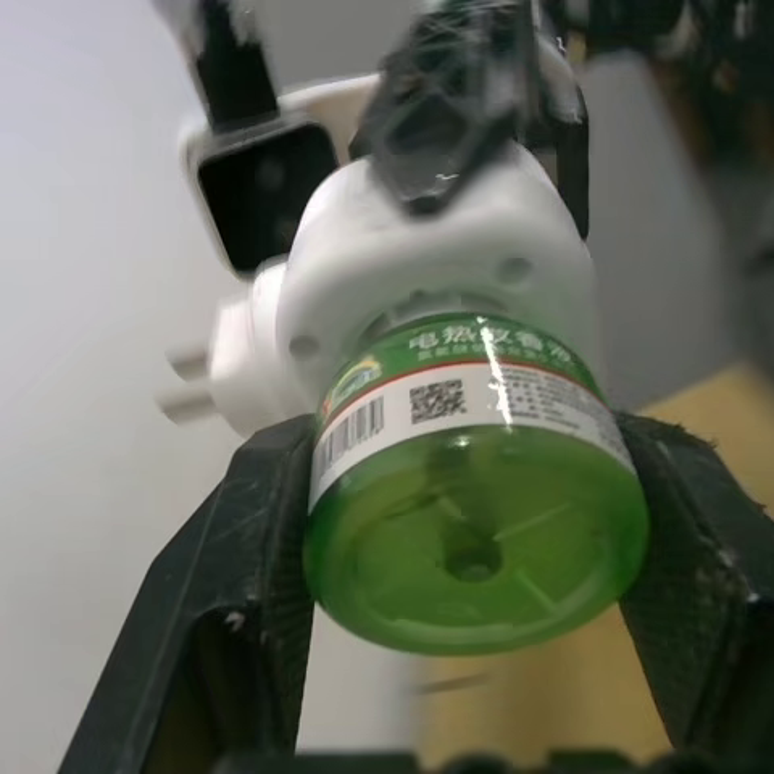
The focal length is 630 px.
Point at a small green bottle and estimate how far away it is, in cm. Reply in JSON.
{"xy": [479, 524], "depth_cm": 7.2}
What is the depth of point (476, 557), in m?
0.074
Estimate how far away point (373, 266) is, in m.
0.092
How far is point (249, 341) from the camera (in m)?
0.120
